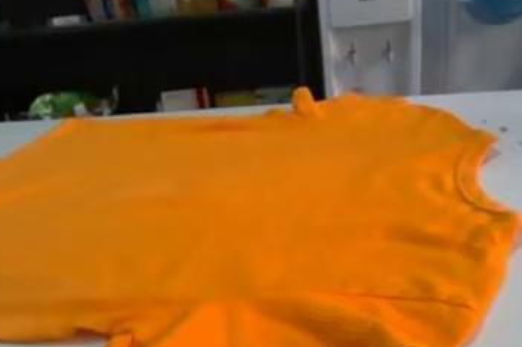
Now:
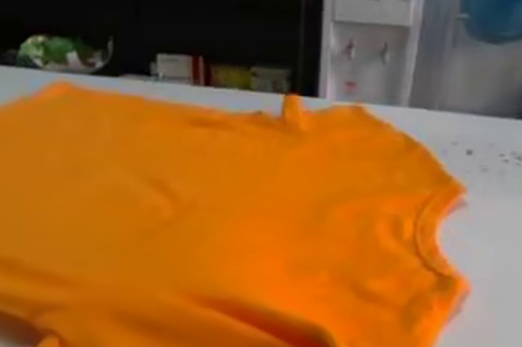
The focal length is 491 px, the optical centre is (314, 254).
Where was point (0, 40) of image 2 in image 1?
[12, 107]
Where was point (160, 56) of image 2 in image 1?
[164, 94]
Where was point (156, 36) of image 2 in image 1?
[158, 76]
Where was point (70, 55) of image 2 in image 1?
[77, 107]
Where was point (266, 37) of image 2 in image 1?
[266, 58]
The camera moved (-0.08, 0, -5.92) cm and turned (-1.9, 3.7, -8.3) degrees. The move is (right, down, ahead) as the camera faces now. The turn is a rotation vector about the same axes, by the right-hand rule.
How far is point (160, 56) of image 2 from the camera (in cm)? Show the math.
Same point in image 1: (164, 94)
Lens distortion: small
Corrected for the turn = (164, 94) rotated by (1.9, -3.7, 8.3) degrees = (154, 49)
Shift in y = 49 - 56 = -7 px, too small to triangulate
Depth: about 185.4 cm
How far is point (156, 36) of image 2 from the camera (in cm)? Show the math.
Same point in image 1: (158, 76)
Lens distortion: small
Corrected for the turn = (158, 76) rotated by (1.9, -3.7, 8.3) degrees = (150, 29)
Shift in y = 29 - 36 = -7 px, too small to triangulate
Depth: about 191.2 cm
